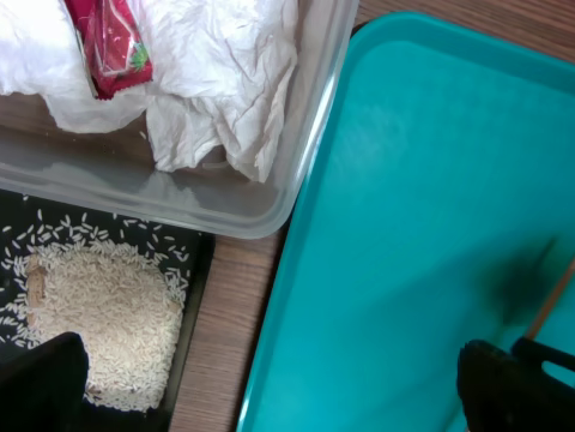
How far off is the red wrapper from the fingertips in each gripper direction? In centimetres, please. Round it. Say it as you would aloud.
left nine centimetres, up five centimetres, forward sixteen centimetres
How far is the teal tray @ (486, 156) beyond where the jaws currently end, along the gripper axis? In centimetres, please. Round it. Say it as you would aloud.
twenty-one centimetres
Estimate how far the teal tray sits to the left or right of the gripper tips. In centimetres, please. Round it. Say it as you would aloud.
right sixteen centimetres
